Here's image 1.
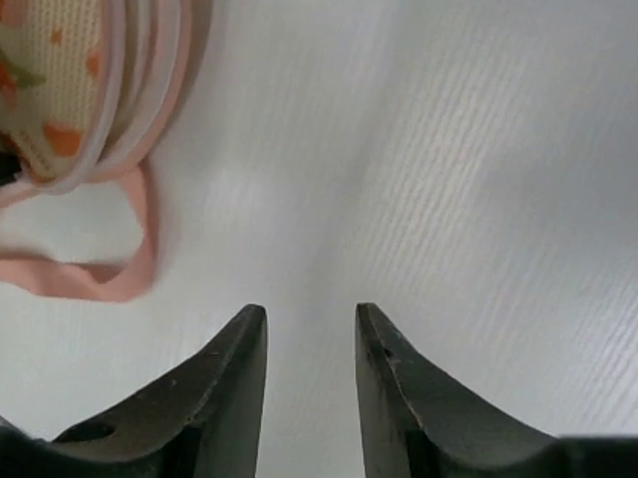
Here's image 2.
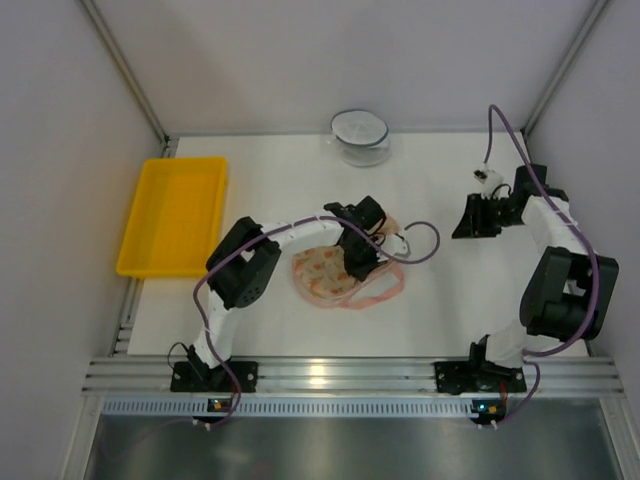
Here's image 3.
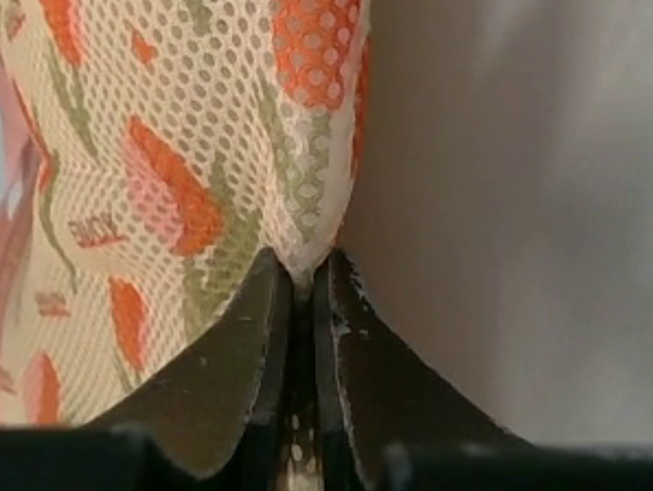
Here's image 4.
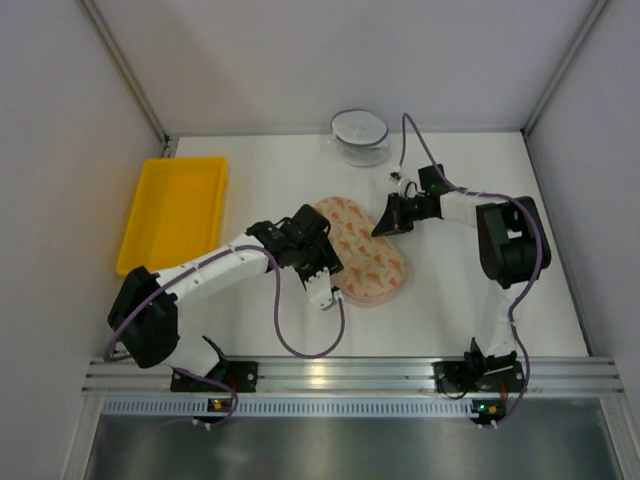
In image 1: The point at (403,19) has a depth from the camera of 0.206 metres.
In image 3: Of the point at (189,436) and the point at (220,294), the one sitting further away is the point at (220,294).
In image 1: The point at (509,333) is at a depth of 0.218 metres.
